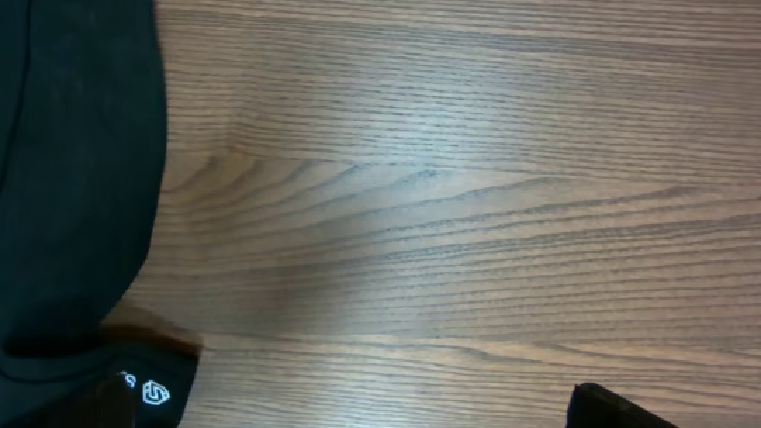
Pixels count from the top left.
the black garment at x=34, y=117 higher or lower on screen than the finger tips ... higher
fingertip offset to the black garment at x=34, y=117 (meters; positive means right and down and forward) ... -0.198, -0.015, 0.215
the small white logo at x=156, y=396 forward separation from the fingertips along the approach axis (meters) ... 0.159
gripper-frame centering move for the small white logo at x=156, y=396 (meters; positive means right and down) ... -0.134, 0.161
